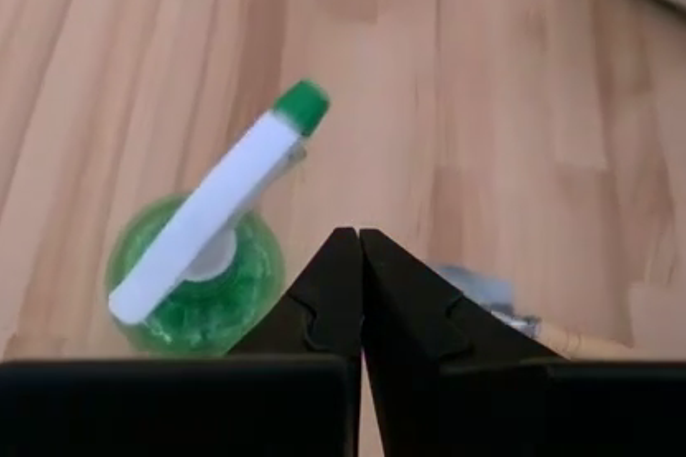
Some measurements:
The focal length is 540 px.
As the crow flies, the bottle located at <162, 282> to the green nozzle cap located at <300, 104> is 70 millimetres.
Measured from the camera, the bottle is 166 millimetres away.
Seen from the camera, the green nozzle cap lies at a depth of 169 millimetres.
